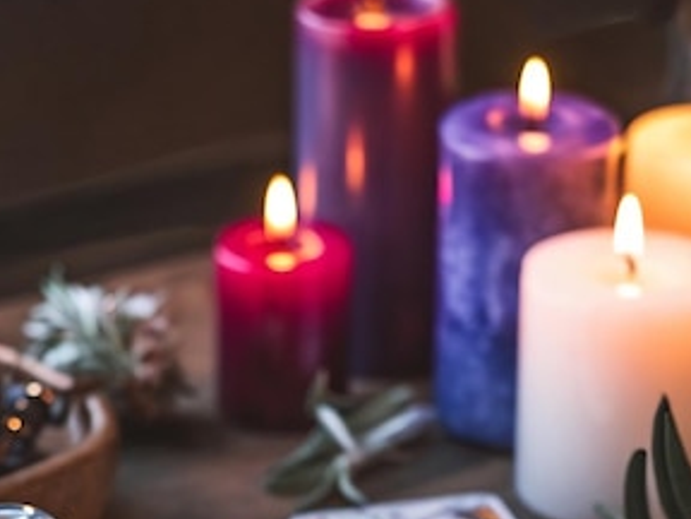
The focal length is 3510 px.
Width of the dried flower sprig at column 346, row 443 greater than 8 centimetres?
No.
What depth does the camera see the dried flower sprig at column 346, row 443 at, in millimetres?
I'd estimate 1340 millimetres.
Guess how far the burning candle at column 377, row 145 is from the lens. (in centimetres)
That's 140 centimetres.
